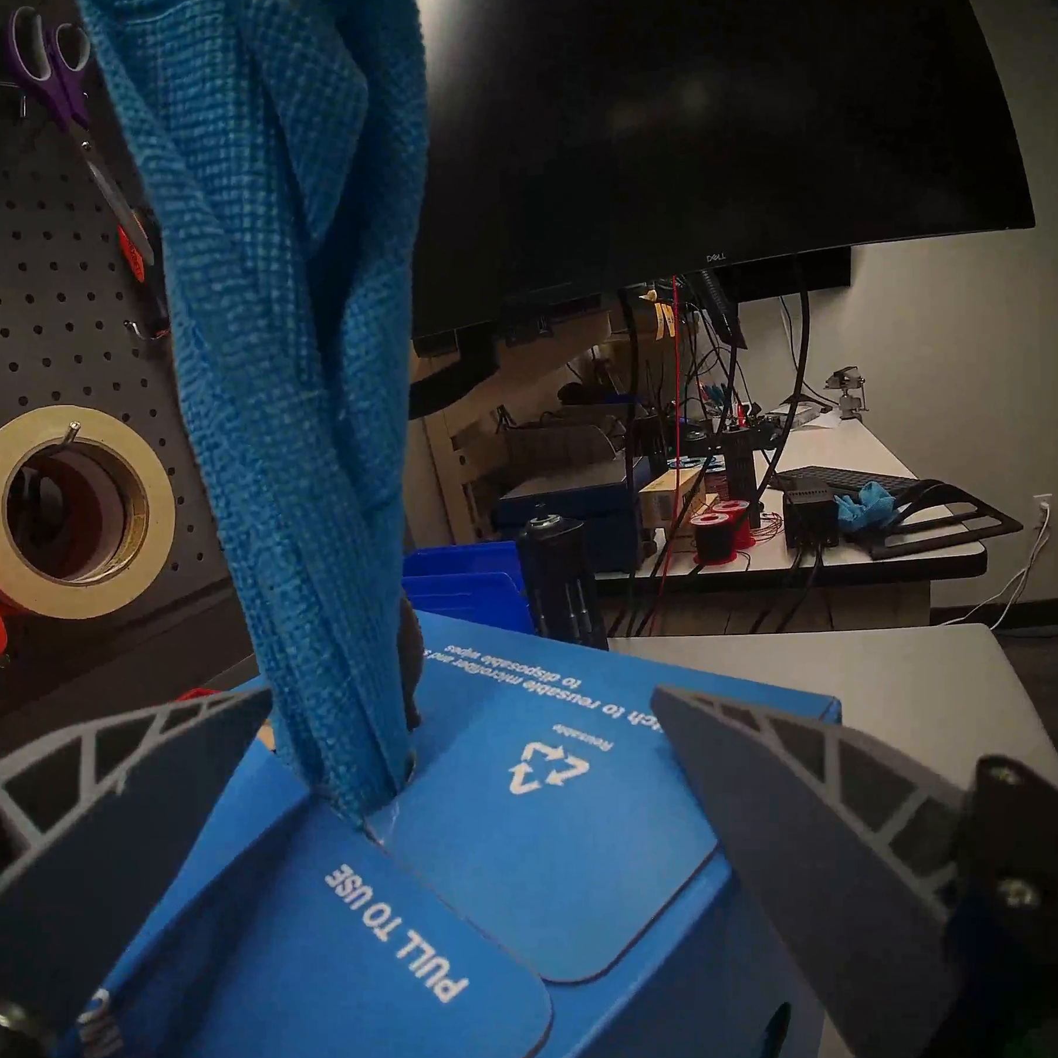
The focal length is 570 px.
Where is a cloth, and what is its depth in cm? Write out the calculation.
Position in the image: (879, 506)
Opposite edges: (838, 520), (892, 496)
Span in pixels = √((892 - 838)² + (520 - 496)²) = 59 px
Real span ≈ 8.0 cm
Distance = focal length × real span / span in pixels = 570 × 8.0 / 59 = 77.3 cm
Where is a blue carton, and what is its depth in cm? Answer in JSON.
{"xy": [534, 938], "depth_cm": 8.3}
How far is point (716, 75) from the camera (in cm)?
37.1
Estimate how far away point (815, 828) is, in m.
0.065
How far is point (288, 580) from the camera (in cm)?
10.6
